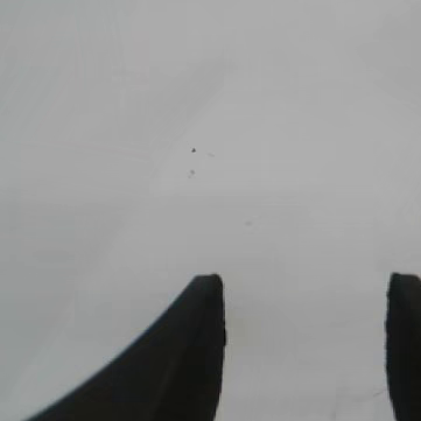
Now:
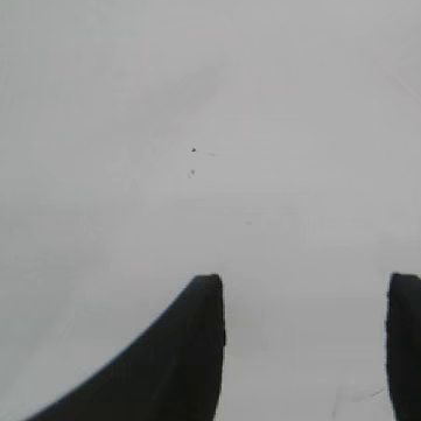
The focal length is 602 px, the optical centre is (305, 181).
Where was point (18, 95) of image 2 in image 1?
[17, 94]
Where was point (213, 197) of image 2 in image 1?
[213, 197]
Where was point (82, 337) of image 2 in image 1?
[81, 337]
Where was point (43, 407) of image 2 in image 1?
[42, 408]
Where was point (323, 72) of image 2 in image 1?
[323, 72]
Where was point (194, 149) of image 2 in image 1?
[194, 150]
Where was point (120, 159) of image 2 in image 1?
[120, 159]
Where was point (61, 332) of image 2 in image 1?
[60, 333]
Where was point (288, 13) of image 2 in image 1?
[288, 13]
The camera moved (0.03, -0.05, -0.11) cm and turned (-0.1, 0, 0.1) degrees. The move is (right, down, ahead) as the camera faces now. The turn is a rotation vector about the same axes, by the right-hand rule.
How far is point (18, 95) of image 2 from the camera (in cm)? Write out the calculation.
Match in image 1: (17, 94)
Lens distortion: small
With the camera's turn undone = (17, 94) rotated by (0.1, 0, -0.1) degrees = (17, 93)
Shift in y = 93 - 95 = -2 px, too small to triangulate
Estimated depth: about 47.3 cm
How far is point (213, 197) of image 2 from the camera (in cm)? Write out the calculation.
Match in image 1: (213, 197)
Lens distortion: small
With the camera's turn undone = (213, 197) rotated by (0.1, 0, -0.1) degrees = (213, 196)
Shift in y = 196 - 197 = -1 px, too small to triangulate
Estimated depth: about 40.7 cm
